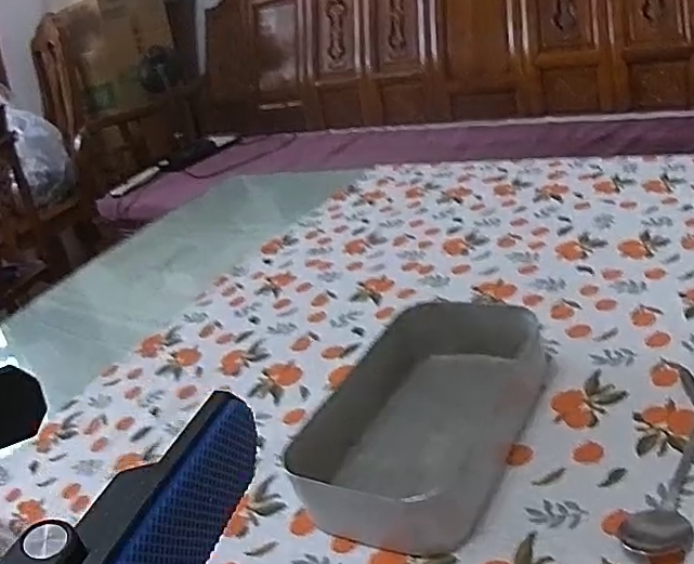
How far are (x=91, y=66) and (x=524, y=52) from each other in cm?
145.6

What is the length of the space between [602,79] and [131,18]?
1579 mm

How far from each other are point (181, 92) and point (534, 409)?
191.3cm

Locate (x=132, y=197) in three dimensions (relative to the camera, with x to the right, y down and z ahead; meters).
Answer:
(-0.618, -0.220, 1.821)

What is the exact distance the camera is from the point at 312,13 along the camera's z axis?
75.51 inches

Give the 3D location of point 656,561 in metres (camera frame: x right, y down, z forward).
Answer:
(0.162, 0.162, 0.322)

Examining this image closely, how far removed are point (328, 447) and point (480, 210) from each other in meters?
0.45

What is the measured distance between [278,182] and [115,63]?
124.7 cm

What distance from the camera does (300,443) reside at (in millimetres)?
444

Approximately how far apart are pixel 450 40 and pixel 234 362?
49.94 inches

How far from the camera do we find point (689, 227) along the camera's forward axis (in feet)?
2.08

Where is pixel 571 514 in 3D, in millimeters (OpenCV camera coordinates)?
(130, 146, 376)

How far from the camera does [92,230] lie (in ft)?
6.57

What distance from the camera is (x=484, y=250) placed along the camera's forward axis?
0.73m

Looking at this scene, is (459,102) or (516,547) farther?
(459,102)

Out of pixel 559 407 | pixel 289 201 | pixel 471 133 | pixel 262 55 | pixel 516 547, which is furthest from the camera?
pixel 262 55

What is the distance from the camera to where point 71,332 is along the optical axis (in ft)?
2.79

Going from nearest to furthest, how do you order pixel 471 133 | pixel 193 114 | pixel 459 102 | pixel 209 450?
pixel 209 450 < pixel 471 133 < pixel 459 102 < pixel 193 114

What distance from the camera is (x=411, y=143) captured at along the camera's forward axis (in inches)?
62.52

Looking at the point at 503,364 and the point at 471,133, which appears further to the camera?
the point at 471,133

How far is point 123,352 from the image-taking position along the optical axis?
758 millimetres

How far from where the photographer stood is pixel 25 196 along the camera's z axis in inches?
58.53
